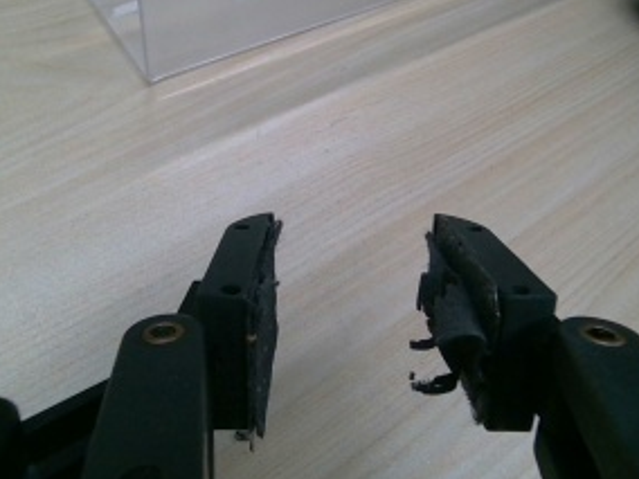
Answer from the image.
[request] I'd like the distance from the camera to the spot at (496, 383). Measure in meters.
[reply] Roughly 0.078 m.
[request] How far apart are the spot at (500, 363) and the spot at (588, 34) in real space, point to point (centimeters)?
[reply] Estimated: 24.4 cm.
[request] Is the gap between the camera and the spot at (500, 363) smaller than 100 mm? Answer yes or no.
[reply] Yes
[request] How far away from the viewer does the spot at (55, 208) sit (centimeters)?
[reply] About 15.0 cm from the camera.
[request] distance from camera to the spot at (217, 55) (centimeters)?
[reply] I'd say 18.6 cm.
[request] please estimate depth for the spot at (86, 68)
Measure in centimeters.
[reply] It's roughly 17.6 cm from the lens.
